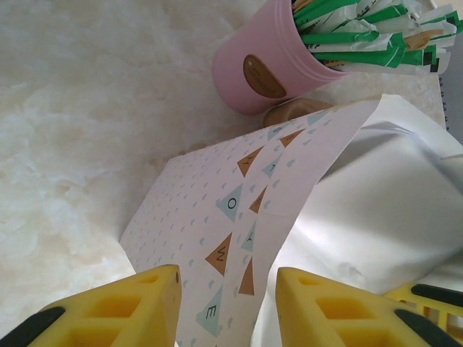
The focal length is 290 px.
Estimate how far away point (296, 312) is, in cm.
6.9
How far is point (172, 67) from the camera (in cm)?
34.5
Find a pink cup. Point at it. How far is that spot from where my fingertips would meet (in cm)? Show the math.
Where the fingertips would meet: at (229, 279), depth ≈ 9.4 cm
Pink cup: at (264, 68), depth ≈ 28.4 cm
Ahead = object depth - fingertip depth = 28.4 - 9.4 = 19.0 cm
Right of the fingertips ≈ 3.7 cm
Down from the fingertips ≈ -14.2 cm
Straight-line distance = √(ahead² + right² + down²) = √(19.0² + 3.7² + (-14.2)²) = 24.0 cm
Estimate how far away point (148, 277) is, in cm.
8.1
